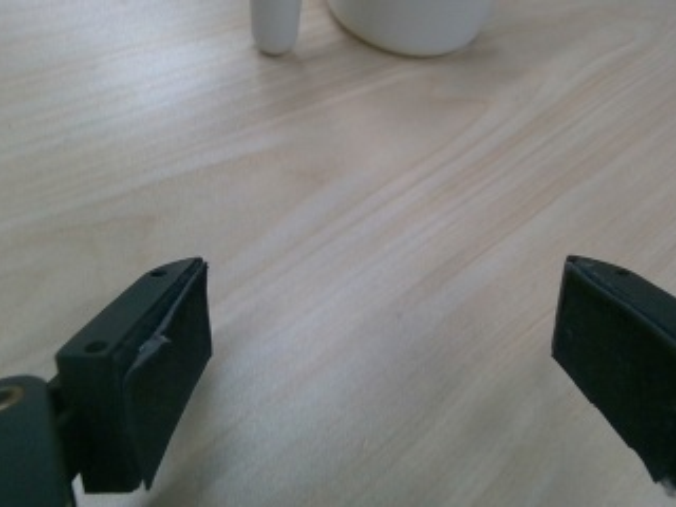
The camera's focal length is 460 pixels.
What distance is point (64, 298) from the camera at in cm?
Answer:
11.5 centimeters
Depth of point (146, 28) from the viewer in cm?
Answer:
17.3 centimeters
Point (493, 480) is how far from the camera in cm?
Answer:
10.9 centimeters
If I'm looking through this camera, how far away is point (588, 313) in cm?
Answer:
8.4 centimeters
Which is further off, point (155, 421) or point (32, 70)?
Answer:
Point (32, 70)
Quick one: depth of point (3, 144) in cm?
Answer:
13.6 centimeters
I'm wondering how far point (32, 70) is from point (64, 298). Report lengths in cm.
Answer:
8.9 centimeters
